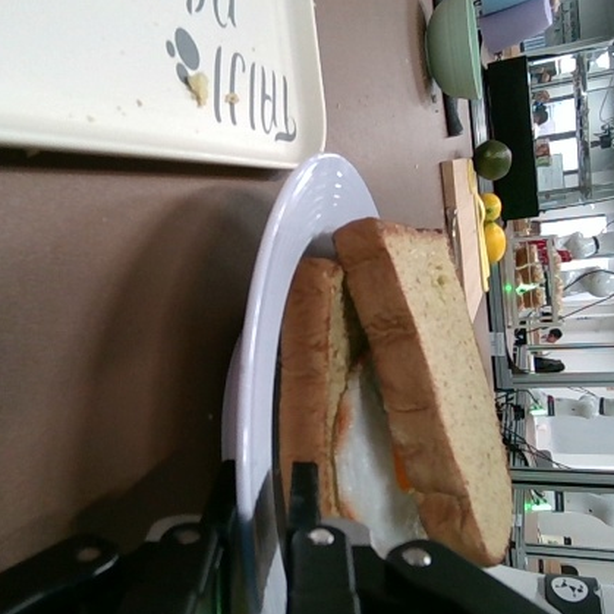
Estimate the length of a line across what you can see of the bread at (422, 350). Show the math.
True span ≈ 12.5 cm
Edge pixels: (385, 223), (486, 564)
Span in pixels = sqrt((486 - 385)^2 + (564 - 223)^2) = 356 px
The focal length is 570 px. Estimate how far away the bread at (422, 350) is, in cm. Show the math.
Depth = focal length * true span / span in pixels = 570 * 12.5 / 356 = 20.0 cm
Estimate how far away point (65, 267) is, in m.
0.14
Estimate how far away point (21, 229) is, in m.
0.13
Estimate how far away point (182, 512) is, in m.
0.17
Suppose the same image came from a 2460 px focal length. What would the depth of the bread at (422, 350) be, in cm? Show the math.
Depth = focal length * true span / span in pixels = 2460 * 12.5 / 356 = 86.4 cm
